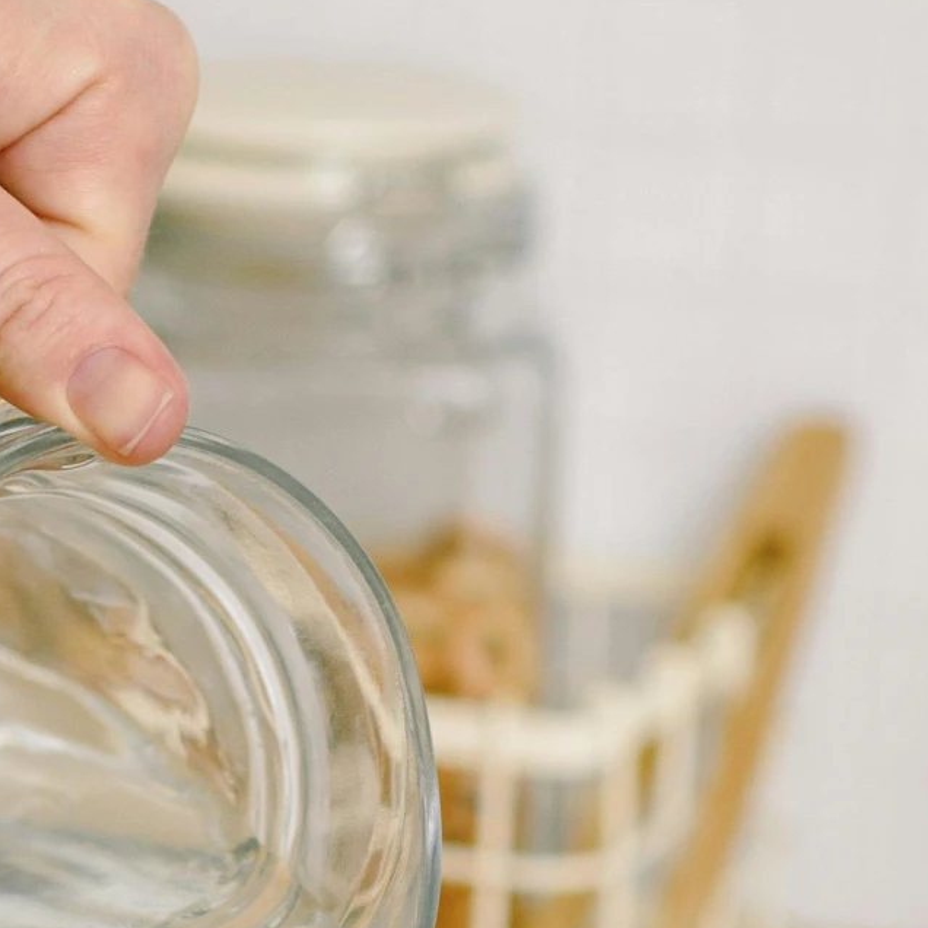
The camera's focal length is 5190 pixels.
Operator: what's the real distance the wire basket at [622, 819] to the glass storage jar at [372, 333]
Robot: 11.7cm
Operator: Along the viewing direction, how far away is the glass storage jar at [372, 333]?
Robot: 103.5cm
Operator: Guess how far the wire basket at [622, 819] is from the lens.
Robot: 99.2cm
